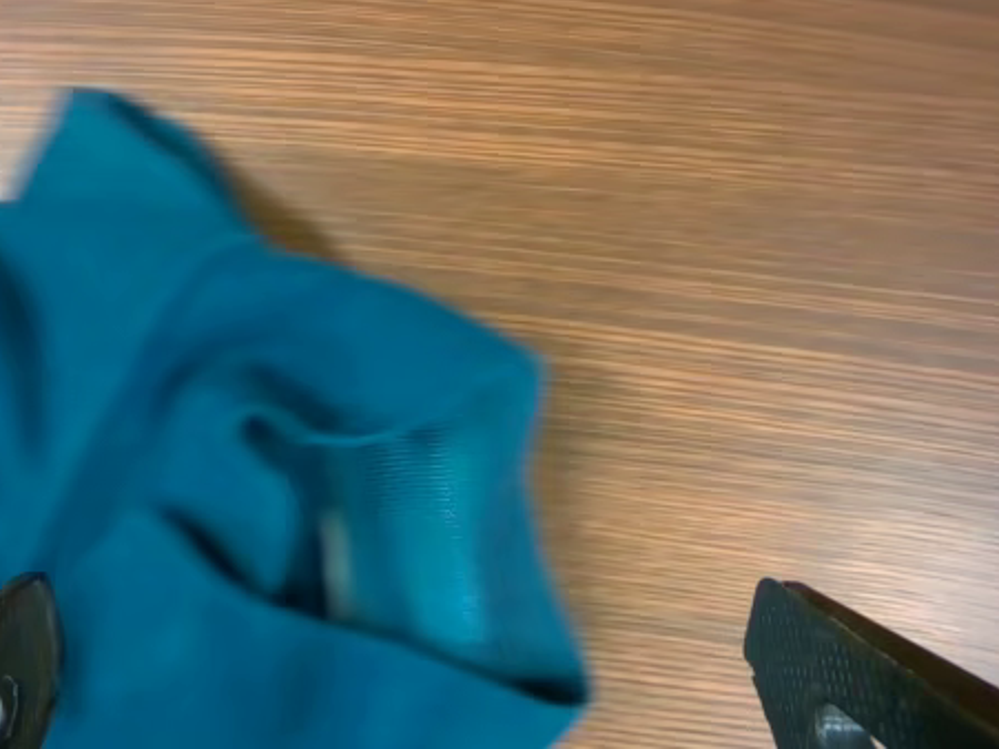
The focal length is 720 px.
Which way, and how far, should the hand shift sideways to be centered on the blue cloth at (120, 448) (metres)?
Answer:
0.09 to the left
Estimate how far from the lens the blue cloth is. Answer in metres. Number only.
Answer:
0.21
